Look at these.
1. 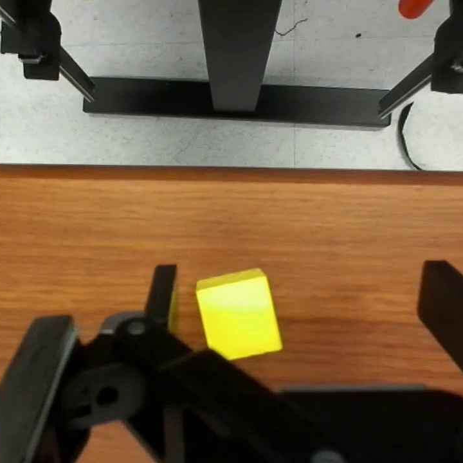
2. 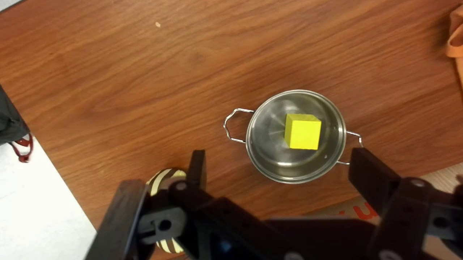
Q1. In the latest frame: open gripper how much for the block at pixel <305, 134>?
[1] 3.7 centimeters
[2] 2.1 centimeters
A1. 1

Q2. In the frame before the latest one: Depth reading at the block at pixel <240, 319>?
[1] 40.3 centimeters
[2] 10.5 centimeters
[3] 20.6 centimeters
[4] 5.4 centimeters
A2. 3

